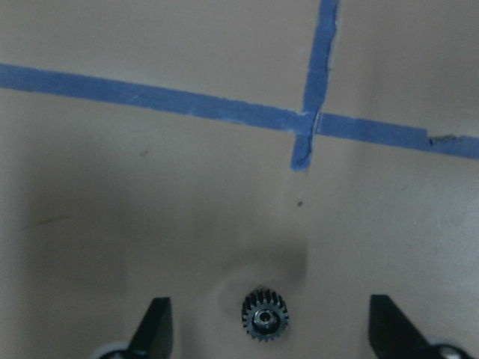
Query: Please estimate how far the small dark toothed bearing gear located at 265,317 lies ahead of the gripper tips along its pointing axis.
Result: 0.2 in
